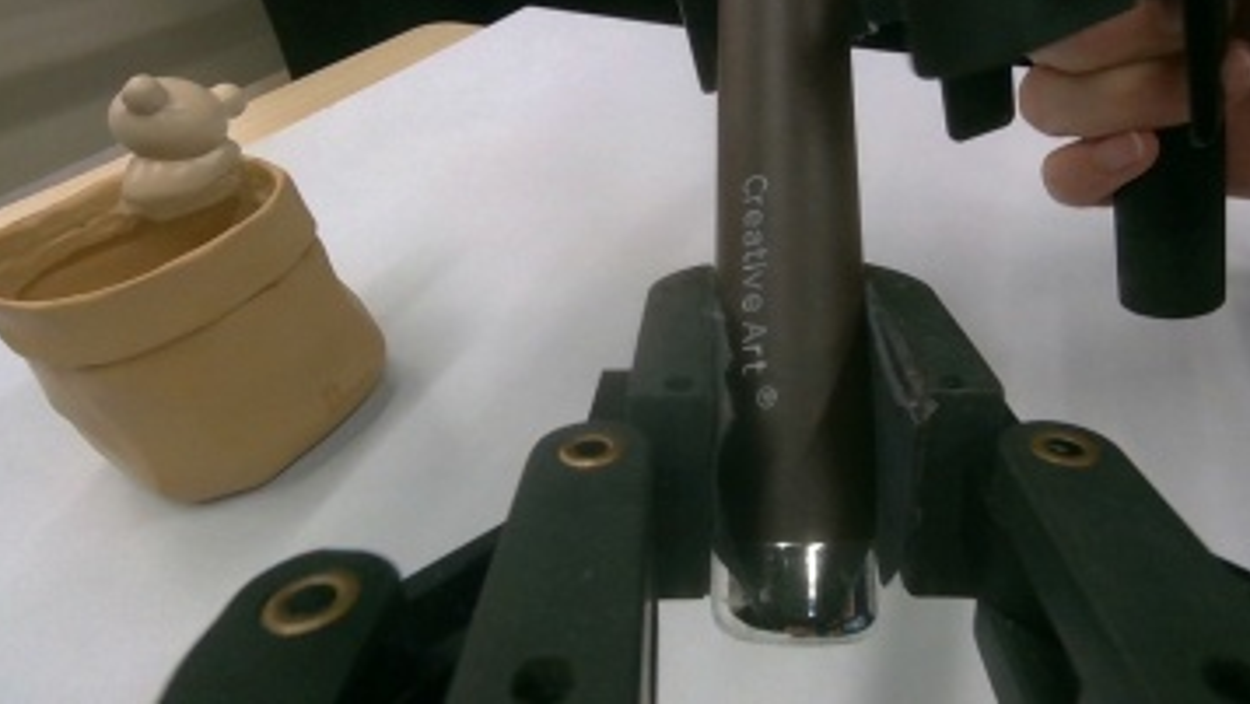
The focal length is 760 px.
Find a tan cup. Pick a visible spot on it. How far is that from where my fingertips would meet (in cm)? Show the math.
Where the fingertips would meet: pixel (776, 335), depth ≈ 11.4 cm
Tan cup: pixel (197, 341), depth ≈ 19.2 cm
Ahead = object depth − fingertip depth = 19.2 − 11.4 = 7.8 cm
Right of the fingertips ≈ -14.1 cm
Down from the fingertips ≈ 0.7 cm
Total distance = √(ahead² + right² + down²) = √(7.8² + (-14.1)² + 0.7²) = 16.1 cm
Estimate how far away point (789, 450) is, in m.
0.075
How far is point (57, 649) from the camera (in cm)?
18.6
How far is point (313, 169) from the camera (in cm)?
38.4
